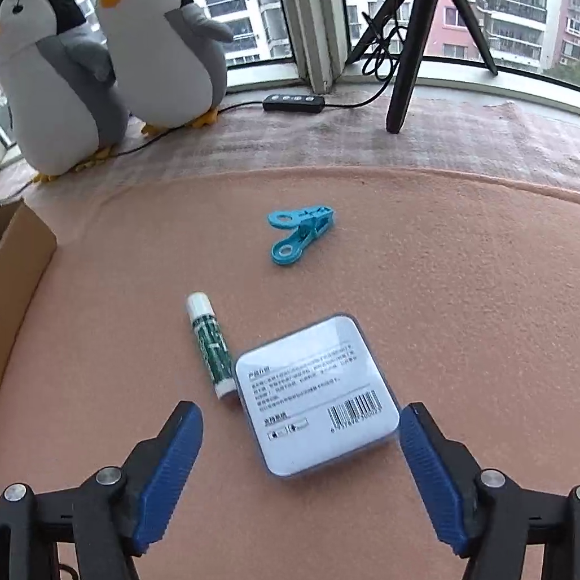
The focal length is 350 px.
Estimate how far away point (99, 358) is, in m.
0.222
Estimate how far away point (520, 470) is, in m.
0.146
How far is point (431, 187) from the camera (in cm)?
24.8
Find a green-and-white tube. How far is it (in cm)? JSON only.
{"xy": [205, 325], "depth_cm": 20.1}
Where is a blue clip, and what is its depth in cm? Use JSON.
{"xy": [308, 223], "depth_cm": 22.5}
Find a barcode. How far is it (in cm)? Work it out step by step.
Position in the image: (361, 407)
Edges: (331, 420), (378, 400)
Size in pixels = sqrt((378 - 331)^2 + (420 - 400)^2) = 51 px
Actual size: about 2.4 cm
Depth = focal length * actual size / size in pixels = 350 * 2.4 / 51 = 16.5 cm
